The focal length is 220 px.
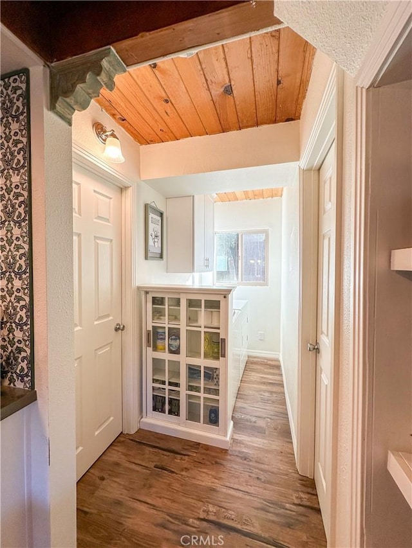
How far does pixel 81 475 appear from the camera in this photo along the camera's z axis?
1457 millimetres

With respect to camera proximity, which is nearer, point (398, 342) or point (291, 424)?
point (398, 342)

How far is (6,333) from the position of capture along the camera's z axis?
812mm

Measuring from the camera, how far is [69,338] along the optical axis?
884mm

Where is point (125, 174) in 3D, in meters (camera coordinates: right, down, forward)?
(-0.61, -0.76, 1.69)

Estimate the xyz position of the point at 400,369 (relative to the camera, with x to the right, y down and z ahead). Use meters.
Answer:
(0.47, 0.23, 0.54)

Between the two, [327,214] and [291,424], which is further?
[291,424]

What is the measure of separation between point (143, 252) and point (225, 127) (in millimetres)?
1170

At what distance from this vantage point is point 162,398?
1.93m

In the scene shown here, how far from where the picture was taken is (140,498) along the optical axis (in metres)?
1.32

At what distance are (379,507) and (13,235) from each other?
53.5 inches

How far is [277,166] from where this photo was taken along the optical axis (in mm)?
1586

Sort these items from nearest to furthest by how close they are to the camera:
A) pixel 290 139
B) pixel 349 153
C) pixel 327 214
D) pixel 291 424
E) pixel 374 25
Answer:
pixel 374 25 → pixel 349 153 → pixel 327 214 → pixel 290 139 → pixel 291 424

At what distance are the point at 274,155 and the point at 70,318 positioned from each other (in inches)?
61.9

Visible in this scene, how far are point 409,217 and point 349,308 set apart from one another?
0.91 ft

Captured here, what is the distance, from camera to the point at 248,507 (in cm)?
127

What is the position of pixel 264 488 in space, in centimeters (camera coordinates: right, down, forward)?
(36, 133, 138)

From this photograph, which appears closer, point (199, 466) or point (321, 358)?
point (321, 358)

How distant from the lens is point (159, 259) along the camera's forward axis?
2.26m

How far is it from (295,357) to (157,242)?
157 cm

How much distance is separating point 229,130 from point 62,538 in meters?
2.30

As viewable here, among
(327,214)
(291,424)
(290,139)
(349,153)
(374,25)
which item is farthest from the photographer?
(291,424)

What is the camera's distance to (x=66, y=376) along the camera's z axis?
0.86 meters
